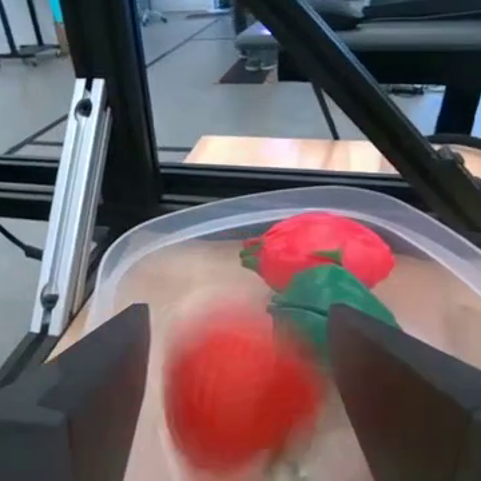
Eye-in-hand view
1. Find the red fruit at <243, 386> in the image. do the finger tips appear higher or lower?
Higher.
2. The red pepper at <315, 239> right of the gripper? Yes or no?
Yes.
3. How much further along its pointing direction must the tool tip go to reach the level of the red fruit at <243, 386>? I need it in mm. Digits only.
16
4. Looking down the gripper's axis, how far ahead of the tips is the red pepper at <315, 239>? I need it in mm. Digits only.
98
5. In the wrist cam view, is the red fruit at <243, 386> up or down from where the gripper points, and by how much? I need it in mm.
down: 34
